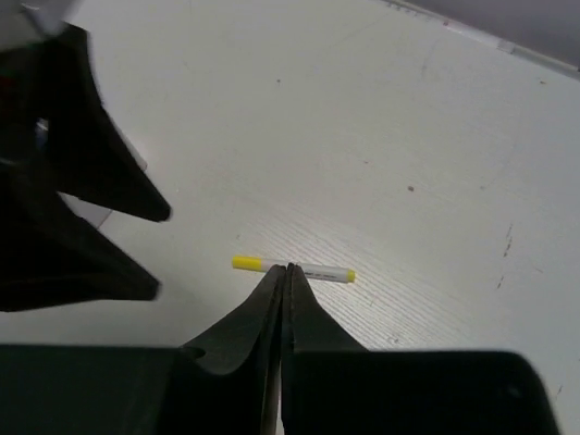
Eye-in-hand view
Operator: For this image, determine the depth of the point at x=46, y=237.
A. 2.5 inches B. 4.3 inches C. 7.3 inches D. 1.5 inches
Robot: C. 7.3 inches
Operator: quick check: the point at x=331, y=202 or the point at x=441, y=36 closer to cam?
A. the point at x=441, y=36 B. the point at x=331, y=202
Robot: B. the point at x=331, y=202
Operator: Is the point at x=239, y=251 nearer the camera than the point at x=145, y=75, or is it the reverse?
A. the point at x=239, y=251 B. the point at x=145, y=75
Robot: A. the point at x=239, y=251
Operator: What is the depth value of the point at x=307, y=259?
A. 27.2 inches B. 16.8 inches
Robot: B. 16.8 inches
Operator: Estimate how far from the lens the point at x=321, y=111 is.
A. 10.7 inches B. 5.9 inches C. 3.2 inches D. 19.4 inches
Robot: D. 19.4 inches
